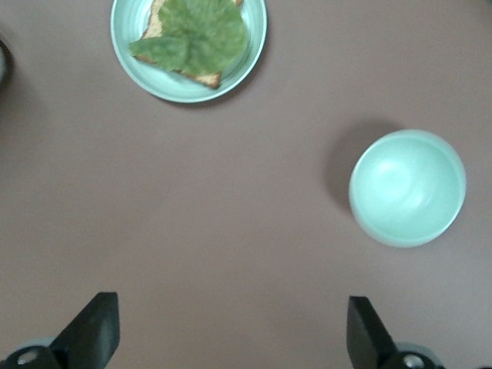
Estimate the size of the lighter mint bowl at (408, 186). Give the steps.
Actual size ≈ 14.2 cm
Opposite edges: (365, 230), (450, 145)
Size in pixels = √((450 - 365)² + (230 - 145)²) = 120 px
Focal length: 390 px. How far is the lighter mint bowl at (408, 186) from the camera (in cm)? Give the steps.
Depth = focal length · actual size / size in pixels = 390 · 14.2 / 120 = 46.1 cm
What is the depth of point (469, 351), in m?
0.524
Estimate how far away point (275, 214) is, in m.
0.523
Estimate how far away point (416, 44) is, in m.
0.506
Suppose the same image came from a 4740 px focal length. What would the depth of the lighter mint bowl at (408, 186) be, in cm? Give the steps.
Depth = focal length · actual size / size in pixels = 4740 · 14.2 / 120 = 560.9 cm
